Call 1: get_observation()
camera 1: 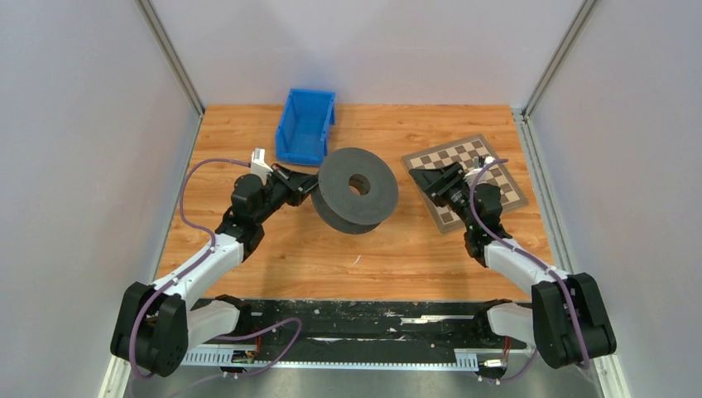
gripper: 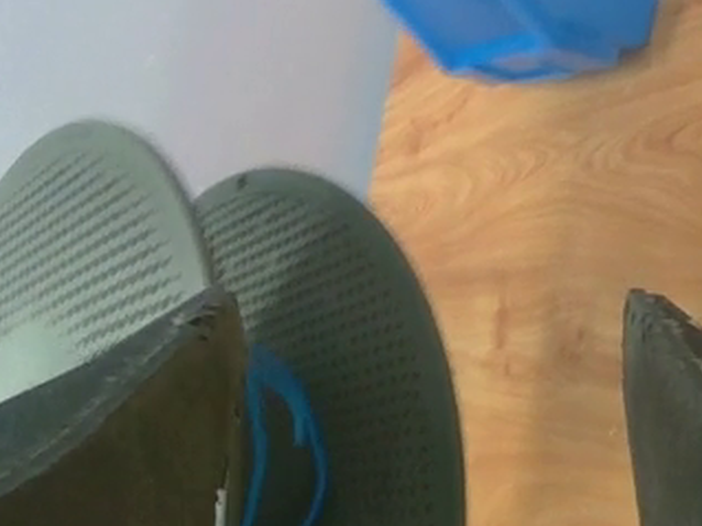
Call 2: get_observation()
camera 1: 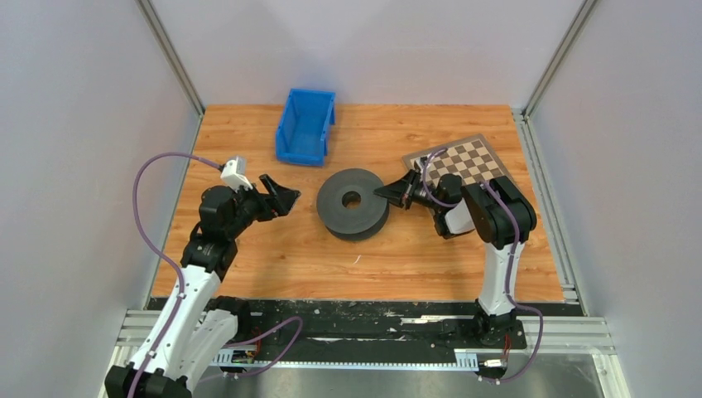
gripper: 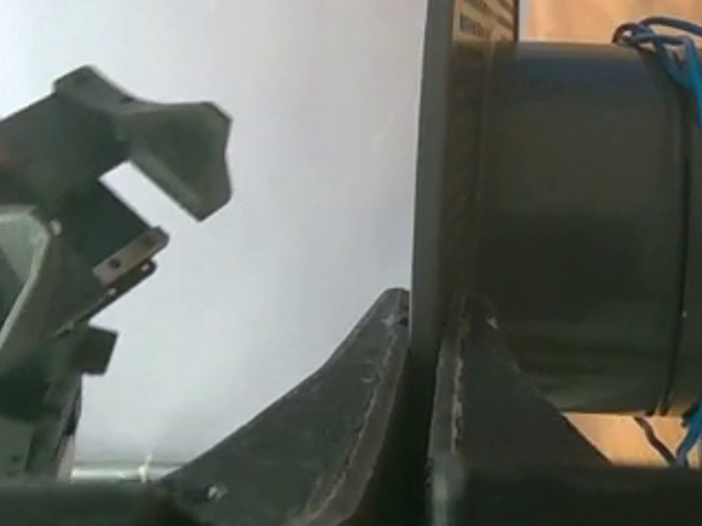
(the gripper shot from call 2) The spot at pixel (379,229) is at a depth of 34 in.
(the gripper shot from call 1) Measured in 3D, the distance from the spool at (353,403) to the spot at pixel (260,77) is 27 in.
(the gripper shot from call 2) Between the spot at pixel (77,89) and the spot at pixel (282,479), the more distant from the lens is the spot at pixel (77,89).
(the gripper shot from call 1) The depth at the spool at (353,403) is 9 in.
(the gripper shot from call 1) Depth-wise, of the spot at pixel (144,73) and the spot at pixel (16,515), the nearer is the spot at pixel (16,515).
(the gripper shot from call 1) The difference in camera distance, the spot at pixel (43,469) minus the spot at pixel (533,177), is -19 in.
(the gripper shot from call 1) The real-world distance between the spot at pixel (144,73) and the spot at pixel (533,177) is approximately 17 in.
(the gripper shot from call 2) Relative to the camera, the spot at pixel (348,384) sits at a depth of 4 in.
